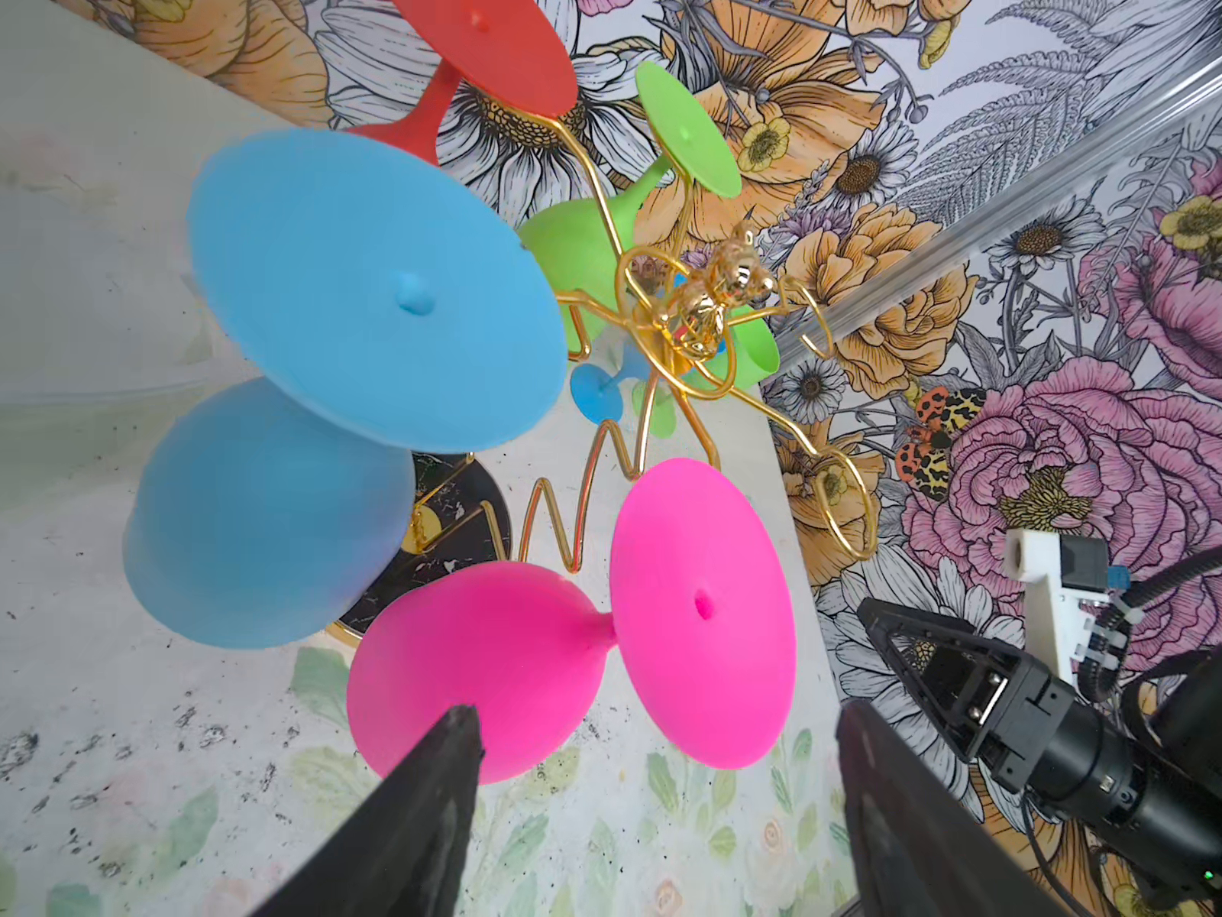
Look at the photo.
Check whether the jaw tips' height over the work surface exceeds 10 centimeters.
Yep.
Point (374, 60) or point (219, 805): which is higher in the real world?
Point (374, 60).
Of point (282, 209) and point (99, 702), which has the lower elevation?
Point (99, 702).
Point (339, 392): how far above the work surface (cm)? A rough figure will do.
31 centimeters.
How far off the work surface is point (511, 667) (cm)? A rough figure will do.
23 centimeters.
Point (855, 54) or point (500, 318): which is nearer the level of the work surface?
Point (500, 318).
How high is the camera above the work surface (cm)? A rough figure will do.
40 centimeters.
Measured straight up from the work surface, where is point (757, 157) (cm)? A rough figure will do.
23 centimeters.
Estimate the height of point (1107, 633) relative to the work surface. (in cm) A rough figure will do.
35 centimeters.
